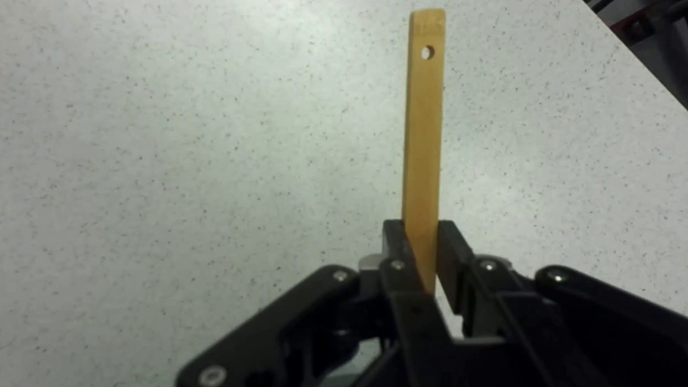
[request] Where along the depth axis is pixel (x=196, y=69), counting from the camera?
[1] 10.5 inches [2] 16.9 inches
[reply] 1
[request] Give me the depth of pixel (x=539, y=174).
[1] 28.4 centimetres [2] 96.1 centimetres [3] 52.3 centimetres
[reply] 1
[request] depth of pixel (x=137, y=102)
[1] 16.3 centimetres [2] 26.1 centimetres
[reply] 2
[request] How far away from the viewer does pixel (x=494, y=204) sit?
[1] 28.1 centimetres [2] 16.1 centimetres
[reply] 1
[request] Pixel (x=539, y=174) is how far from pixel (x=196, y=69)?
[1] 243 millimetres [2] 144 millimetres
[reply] 1
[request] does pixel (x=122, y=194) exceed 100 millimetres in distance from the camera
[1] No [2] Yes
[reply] 2
